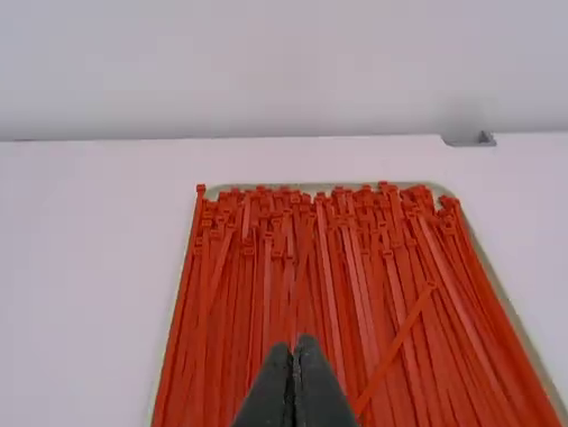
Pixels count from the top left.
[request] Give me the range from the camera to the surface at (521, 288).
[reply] Approximately 14.3 inches.
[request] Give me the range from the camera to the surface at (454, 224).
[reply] Approximately 15.9 inches.
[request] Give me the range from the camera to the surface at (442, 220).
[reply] Approximately 16.2 inches.
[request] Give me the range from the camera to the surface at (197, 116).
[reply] Approximately 22.1 inches.
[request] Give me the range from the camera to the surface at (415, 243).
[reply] Approximately 15.2 inches.
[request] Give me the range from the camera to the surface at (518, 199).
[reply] Approximately 17.9 inches.
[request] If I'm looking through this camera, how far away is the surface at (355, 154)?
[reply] Approximately 20.5 inches.
